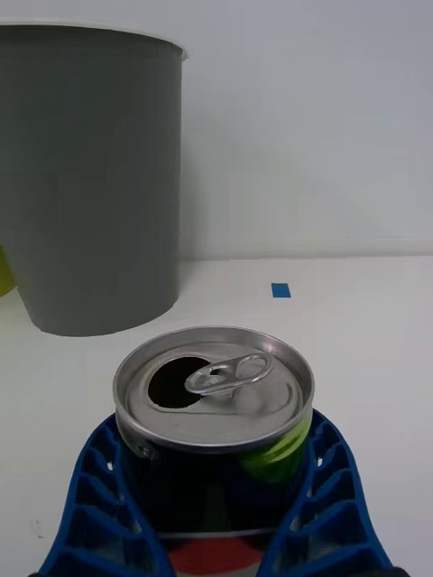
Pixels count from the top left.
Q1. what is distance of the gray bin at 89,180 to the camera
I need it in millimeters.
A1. 258 millimeters.

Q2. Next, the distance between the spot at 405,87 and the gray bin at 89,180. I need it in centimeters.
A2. 36.5 centimeters.

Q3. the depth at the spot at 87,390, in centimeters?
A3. 24.8 centimeters.

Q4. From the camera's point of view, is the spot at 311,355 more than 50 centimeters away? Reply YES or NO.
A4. NO.

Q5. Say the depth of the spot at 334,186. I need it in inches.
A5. 17.4 inches.

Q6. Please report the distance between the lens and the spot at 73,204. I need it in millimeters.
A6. 263 millimeters.

